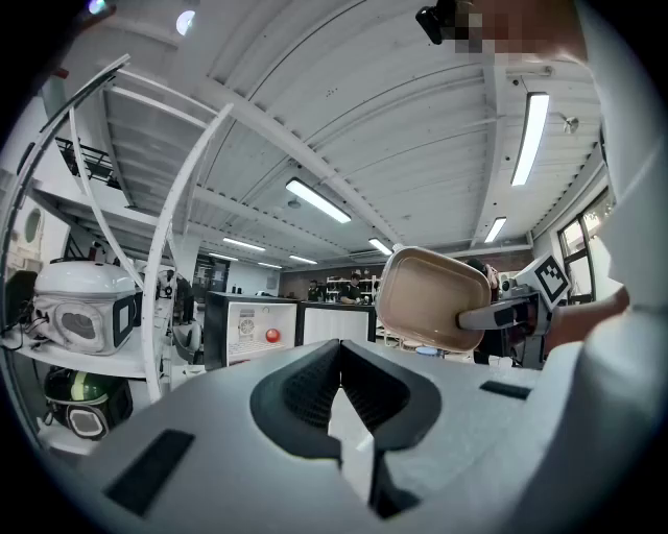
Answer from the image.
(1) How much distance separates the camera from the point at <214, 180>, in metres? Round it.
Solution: Close to 2.02 metres.
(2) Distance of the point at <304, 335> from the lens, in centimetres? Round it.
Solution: It's about 79 centimetres away.
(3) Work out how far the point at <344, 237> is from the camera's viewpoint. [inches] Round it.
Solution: Approximately 169 inches.
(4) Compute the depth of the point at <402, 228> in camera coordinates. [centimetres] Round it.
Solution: Looks like 352 centimetres.
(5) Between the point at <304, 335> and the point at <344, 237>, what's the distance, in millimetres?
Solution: It comes to 3695 millimetres.
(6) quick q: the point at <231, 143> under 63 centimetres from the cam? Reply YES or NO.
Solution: NO
